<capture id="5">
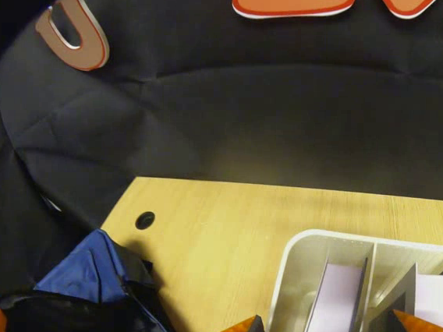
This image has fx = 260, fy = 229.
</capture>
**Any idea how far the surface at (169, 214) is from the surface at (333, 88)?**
44.1 centimetres.

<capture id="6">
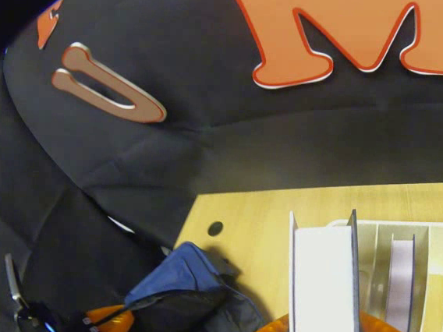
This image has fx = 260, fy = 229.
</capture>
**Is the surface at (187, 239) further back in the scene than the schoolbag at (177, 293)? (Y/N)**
Y.

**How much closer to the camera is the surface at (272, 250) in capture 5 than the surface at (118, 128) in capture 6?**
19.9 centimetres.

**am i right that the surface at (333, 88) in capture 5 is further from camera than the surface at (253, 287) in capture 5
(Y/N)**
N.

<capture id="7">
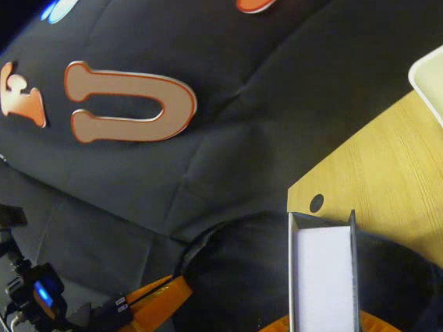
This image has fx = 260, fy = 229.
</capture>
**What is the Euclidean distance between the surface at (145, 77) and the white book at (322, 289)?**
44.6 centimetres.

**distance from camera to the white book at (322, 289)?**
10.7 centimetres.

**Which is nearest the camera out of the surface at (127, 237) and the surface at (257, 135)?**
The surface at (257, 135).

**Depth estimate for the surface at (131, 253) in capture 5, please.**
42.5 centimetres.

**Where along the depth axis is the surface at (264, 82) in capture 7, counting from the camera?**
47.1 centimetres.

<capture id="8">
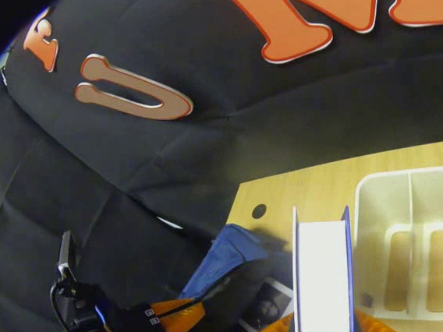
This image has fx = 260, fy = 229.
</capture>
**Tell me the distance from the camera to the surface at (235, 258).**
55.2 centimetres.

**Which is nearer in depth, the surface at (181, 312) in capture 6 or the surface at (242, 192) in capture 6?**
The surface at (181, 312) in capture 6.

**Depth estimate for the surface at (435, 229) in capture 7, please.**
25.1 centimetres.

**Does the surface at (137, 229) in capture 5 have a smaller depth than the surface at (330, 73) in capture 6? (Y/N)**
N.

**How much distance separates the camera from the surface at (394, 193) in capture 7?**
36.5 centimetres.

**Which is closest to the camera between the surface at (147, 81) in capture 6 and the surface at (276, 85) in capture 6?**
The surface at (276, 85) in capture 6.

